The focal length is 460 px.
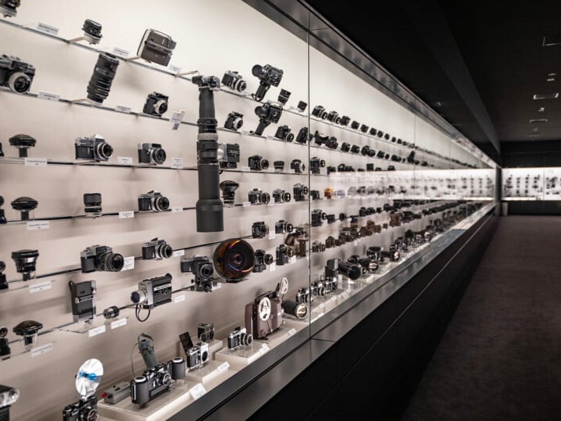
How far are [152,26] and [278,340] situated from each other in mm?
1929

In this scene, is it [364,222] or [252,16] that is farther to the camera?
[364,222]

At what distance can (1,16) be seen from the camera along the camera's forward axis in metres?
1.72

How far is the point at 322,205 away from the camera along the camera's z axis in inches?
170

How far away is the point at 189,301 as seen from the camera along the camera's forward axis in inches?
110

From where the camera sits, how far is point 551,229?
1653 cm

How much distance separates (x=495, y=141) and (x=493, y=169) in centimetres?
351

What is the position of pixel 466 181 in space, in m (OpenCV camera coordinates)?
(5.16, -0.80, 12.81)

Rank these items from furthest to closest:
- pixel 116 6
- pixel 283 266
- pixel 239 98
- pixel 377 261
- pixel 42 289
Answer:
pixel 377 261 → pixel 283 266 → pixel 239 98 → pixel 116 6 → pixel 42 289

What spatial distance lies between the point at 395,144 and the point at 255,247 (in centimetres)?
320

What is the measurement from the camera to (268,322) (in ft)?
9.45

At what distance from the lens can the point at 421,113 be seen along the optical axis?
22.0ft

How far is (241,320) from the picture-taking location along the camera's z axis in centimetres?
324

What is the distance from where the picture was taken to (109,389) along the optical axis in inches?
81.9

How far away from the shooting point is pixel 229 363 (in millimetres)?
2551

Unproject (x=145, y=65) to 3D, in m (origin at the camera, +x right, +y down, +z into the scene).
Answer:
(-0.70, -0.75, 2.37)

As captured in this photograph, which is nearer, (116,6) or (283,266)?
(116,6)

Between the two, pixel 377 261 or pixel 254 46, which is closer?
pixel 254 46

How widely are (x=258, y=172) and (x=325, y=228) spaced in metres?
1.37

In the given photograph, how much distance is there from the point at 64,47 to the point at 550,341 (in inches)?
217

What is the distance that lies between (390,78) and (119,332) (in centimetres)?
366

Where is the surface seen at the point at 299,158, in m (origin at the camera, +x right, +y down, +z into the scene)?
(0.15, -0.43, 3.82)

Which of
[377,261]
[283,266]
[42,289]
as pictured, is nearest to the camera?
[42,289]
